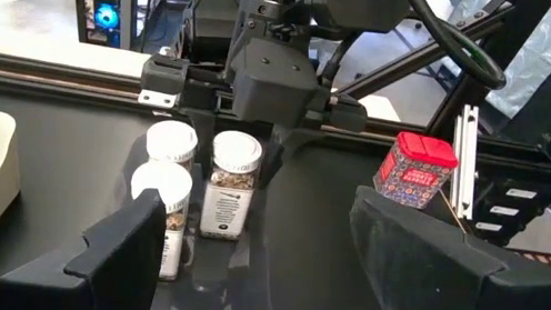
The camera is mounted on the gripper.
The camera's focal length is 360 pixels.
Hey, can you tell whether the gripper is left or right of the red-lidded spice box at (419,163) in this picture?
left

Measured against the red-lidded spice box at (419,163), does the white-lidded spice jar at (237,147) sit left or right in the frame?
left

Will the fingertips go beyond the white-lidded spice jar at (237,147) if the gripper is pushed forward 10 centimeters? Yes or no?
no

